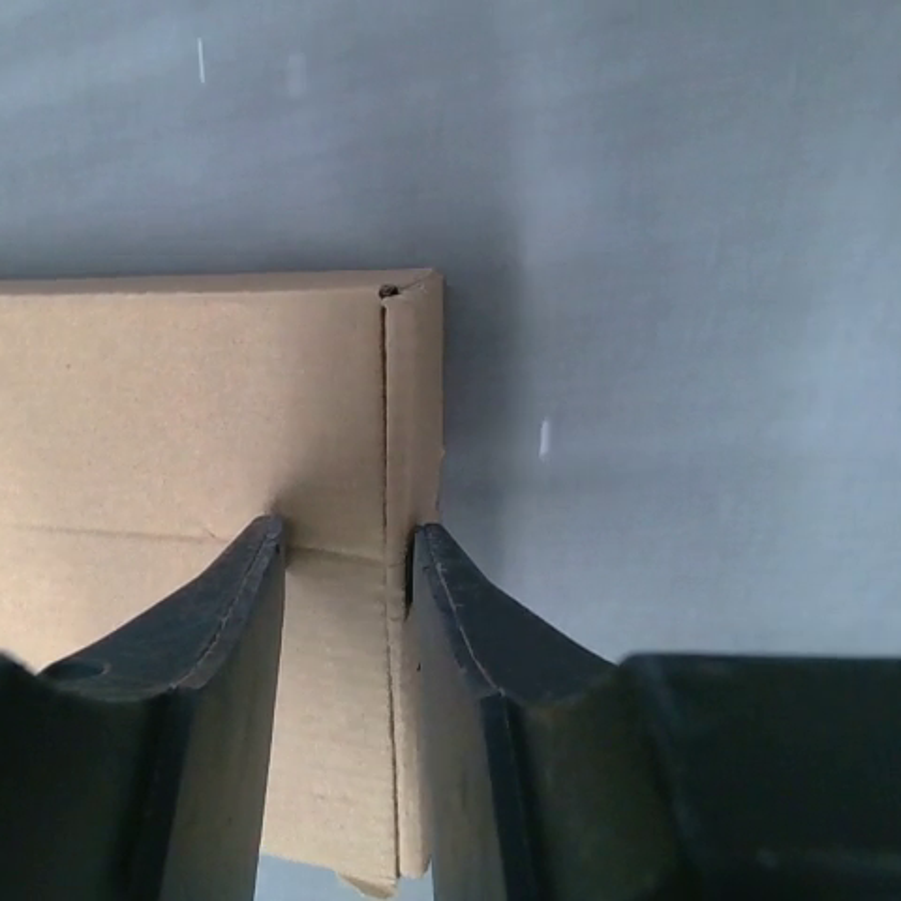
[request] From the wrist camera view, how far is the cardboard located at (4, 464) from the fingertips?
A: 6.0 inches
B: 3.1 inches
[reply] B
